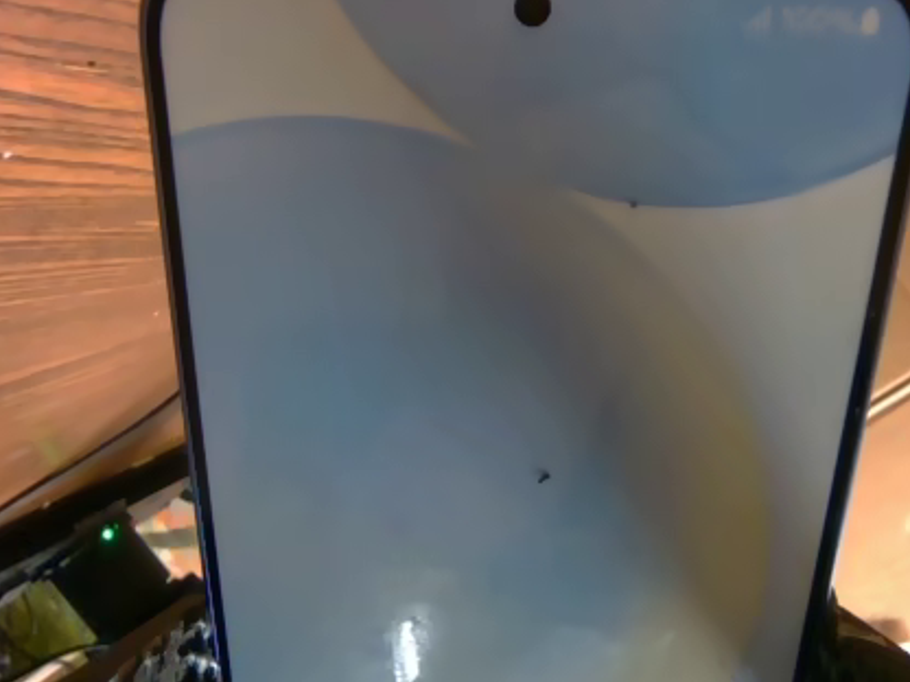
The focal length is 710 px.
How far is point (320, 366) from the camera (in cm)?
7.6
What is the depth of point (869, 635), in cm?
8.1
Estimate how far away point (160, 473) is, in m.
0.565
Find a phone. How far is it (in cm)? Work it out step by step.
Pixel: (532, 195)
Edges: (182, 380), (869, 380)
Span in pixels = 869 − 182 = 687 px
Real span ≈ 7.4 cm
Distance from the camera = focal length × real span / span in pixels = 710 × 7.4 / 687 = 7.6 cm
